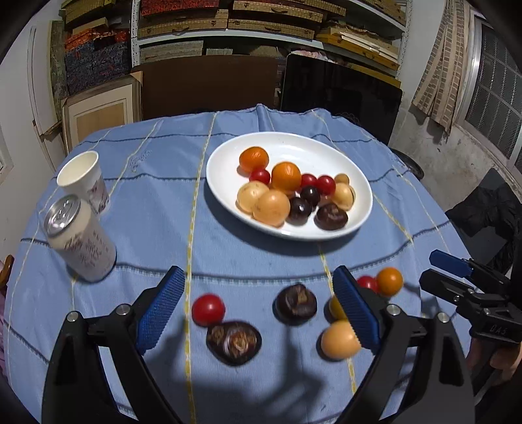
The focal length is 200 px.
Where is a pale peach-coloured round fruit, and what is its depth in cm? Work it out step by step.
Position in the image: (272, 206)
Endpoints: (257, 200), (287, 215)
Size in the image = sqrt((287 - 257)^2 + (215 - 200)^2) = 34 px
Physical size ≈ 3.9 cm
Depth = focal length * physical size / size in the image = 200 * 3.9 / 34 = 22.9 cm
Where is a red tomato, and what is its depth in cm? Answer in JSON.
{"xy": [207, 308], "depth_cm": 15.8}
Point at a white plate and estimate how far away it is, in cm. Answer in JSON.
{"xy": [316, 158], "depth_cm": 36.8}
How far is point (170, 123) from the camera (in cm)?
45.2
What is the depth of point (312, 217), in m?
0.266
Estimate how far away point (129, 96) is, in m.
0.853
